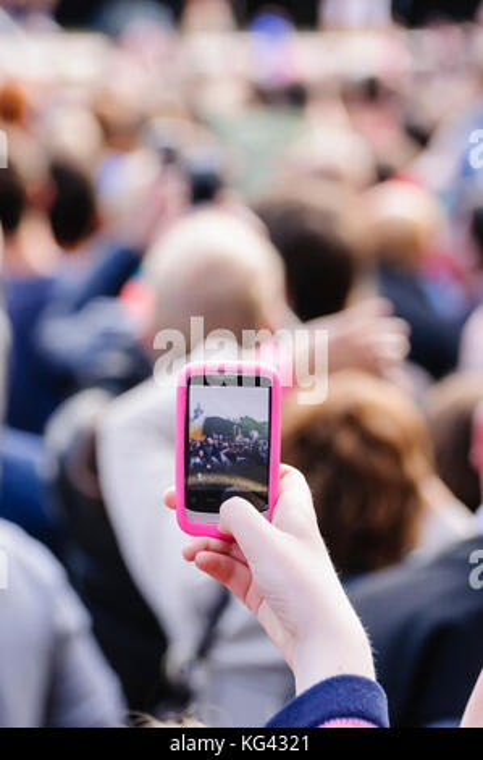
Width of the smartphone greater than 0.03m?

yes

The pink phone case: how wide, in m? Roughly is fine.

roughly 0.07m

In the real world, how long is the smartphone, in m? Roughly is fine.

roughly 0.12m

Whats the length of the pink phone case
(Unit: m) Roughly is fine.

roughly 0.12m

